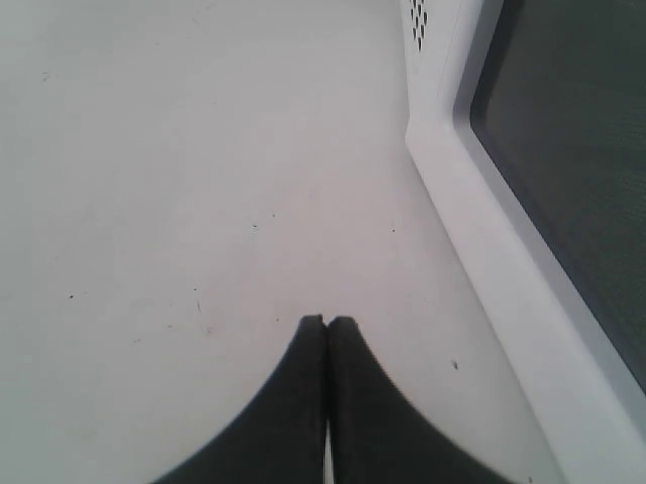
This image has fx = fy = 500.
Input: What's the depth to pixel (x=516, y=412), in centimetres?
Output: 23.9 cm
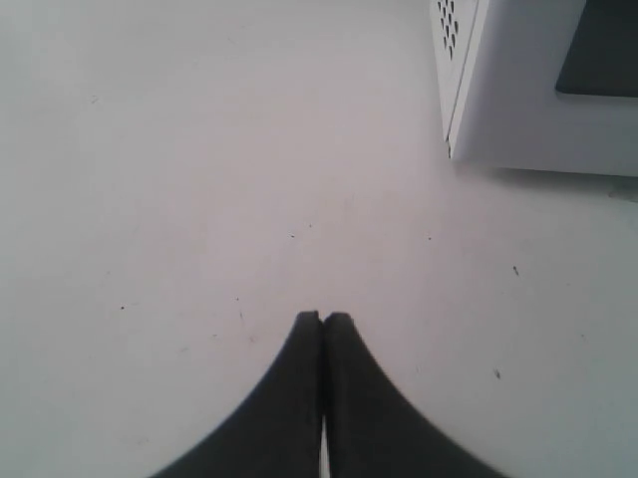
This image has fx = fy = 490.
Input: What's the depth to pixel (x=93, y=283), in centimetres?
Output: 29.1 cm
